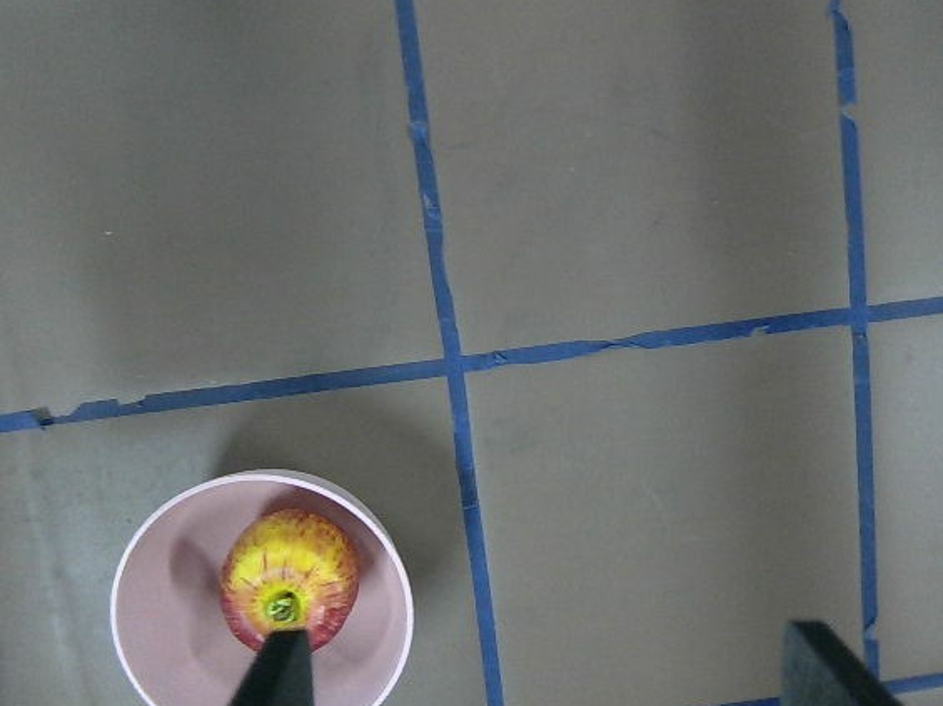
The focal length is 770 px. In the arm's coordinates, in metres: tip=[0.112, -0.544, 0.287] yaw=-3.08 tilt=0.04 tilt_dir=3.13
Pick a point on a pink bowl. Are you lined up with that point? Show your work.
Pink bowl: at (182, 656)
Going straight down, the gripper lands at: (486, 418)
Offset right in the picture: about -0.168 m
Offset up in the picture: about -0.122 m
Picture right, in the arm's axes = (cos(yaw), sin(yaw)) = (cos(-3.08), sin(-3.08)) = (-0.998, -0.062)
Picture up, in the arm's axes = (-sin(yaw), cos(yaw)) = (0.062, -0.998)
Move = offset right * picture right + offset up * picture up = -0.168 * (-0.998, -0.062) + (-0.122) * (0.062, -0.998) = (0.160, 0.132) m
Target = tip + move = (0.112, -0.544) + (0.160, 0.132) = (0.272, -0.412) m
Length of the move = sqrt(0.160^2 + 0.132^2) = 0.207 m
Lined up (within 0.02 m)? 0.207 >= 0.02, so no
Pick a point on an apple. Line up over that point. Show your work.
Apple: at (289, 573)
Going straight down, the gripper lands at: (486, 418)
Offset right in the picture: about -0.101 m
Offset up in the picture: about -0.066 m
Picture right, in the arm's axes = (cos(yaw), sin(yaw)) = (cos(-3.08), sin(-3.08)) = (-0.998, -0.062)
Picture up, in the arm's axes = (-sin(yaw), cos(yaw)) = (0.062, -0.998)
Move = offset right * picture right + offset up * picture up = -0.101 * (-0.998, -0.062) + (-0.066) * (0.062, -0.998) = (0.097, 0.072) m
Target = tip + move = (0.112, -0.544) + (0.097, 0.072) = (0.209, -0.472) m
Length of the move = sqrt(0.097^2 + 0.072^2) = 0.121 m
Lined up already (within 0.02 m)? 0.121 >= 0.02, so no
